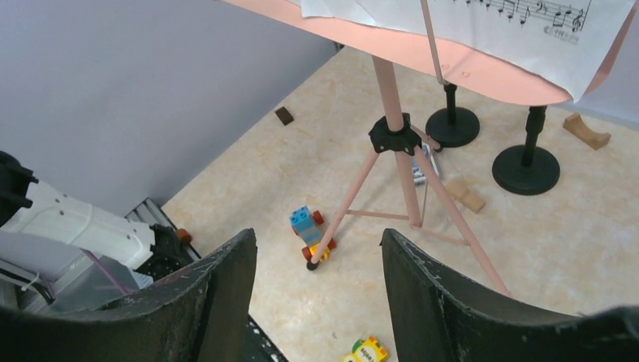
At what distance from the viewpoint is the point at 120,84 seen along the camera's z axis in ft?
2.495

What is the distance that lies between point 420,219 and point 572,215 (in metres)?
0.244

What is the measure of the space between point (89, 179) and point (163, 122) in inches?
8.19

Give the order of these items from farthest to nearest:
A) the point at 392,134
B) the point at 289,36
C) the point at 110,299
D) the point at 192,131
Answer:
the point at 289,36 → the point at 192,131 → the point at 110,299 → the point at 392,134

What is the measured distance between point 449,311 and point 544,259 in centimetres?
57.6

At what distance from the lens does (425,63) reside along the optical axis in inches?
7.76

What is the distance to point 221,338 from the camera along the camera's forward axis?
0.315 ft

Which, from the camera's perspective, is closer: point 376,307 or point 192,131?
point 376,307

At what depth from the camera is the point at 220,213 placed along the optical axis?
2.652 ft

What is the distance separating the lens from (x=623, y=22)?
119 millimetres

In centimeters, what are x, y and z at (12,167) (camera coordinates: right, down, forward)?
(-39.3, -1.7, 45.5)

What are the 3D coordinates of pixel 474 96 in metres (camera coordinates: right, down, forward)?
(0.349, -0.189, 0.779)

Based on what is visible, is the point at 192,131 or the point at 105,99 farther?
the point at 192,131

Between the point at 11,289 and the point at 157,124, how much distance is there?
474 millimetres

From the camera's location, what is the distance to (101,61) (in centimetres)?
71.9

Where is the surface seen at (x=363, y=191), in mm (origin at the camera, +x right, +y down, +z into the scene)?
(90, 23, 721)

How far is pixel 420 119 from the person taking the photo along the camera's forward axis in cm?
79.1

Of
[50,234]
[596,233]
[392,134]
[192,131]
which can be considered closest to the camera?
[392,134]

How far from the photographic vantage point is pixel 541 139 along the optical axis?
662mm

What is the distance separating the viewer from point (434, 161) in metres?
0.710

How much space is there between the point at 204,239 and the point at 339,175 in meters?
0.330

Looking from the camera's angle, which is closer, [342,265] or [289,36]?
[342,265]

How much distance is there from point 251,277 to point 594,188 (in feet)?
2.165
